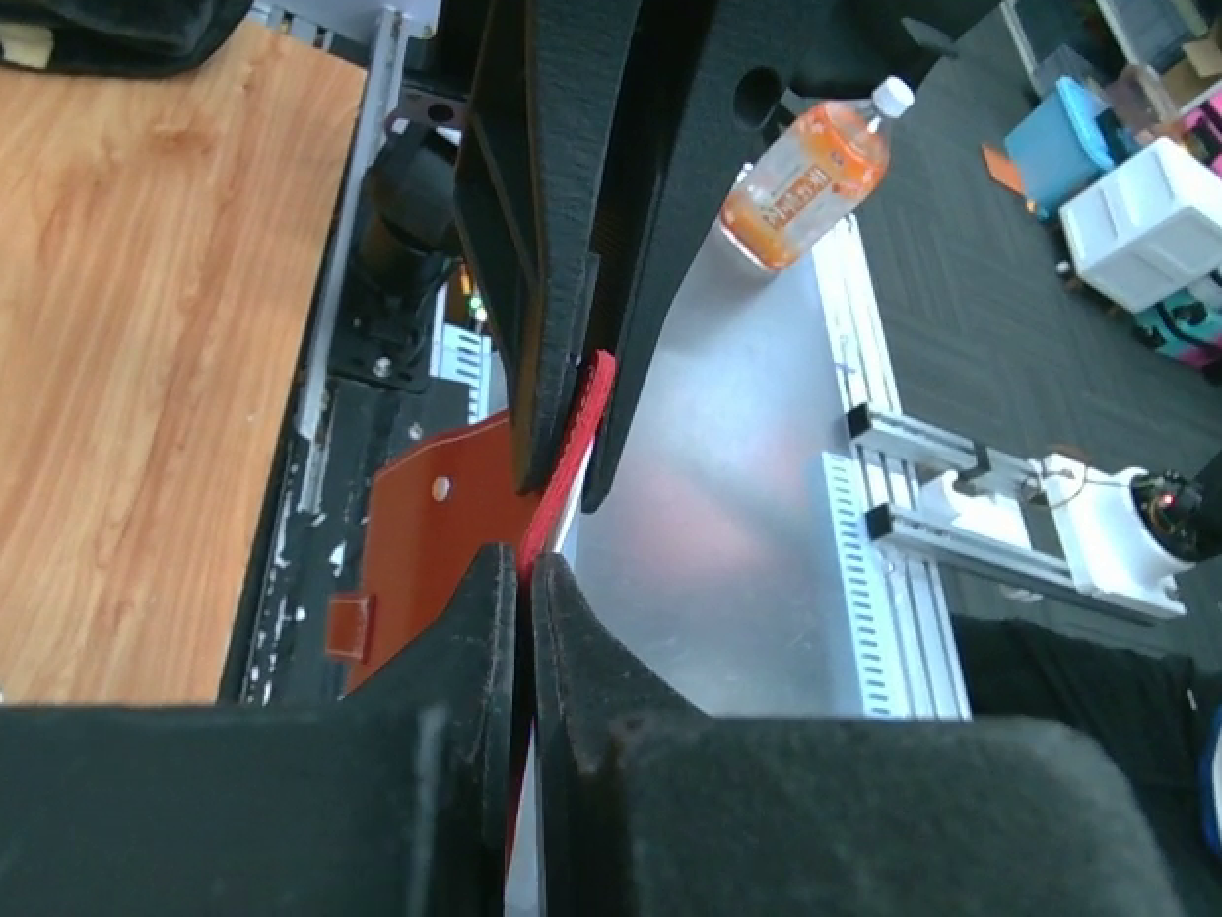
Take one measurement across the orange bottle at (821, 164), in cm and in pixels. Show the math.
True span ≈ 9.3 cm
Edges: (788, 131), (859, 202)
Apparent span = √((859 - 788)² + (202 - 131)²) = 100 px
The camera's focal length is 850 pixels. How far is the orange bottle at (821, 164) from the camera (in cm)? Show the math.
Depth = focal length · true span / apparent span = 850 · 9.3 / 100 = 79.1 cm
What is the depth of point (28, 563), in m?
0.436
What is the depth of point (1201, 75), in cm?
364.0
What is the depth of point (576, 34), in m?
0.131
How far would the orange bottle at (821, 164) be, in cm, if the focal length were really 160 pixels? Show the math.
Depth = focal length · true span / apparent span = 160 · 9.3 / 100 = 14.9 cm
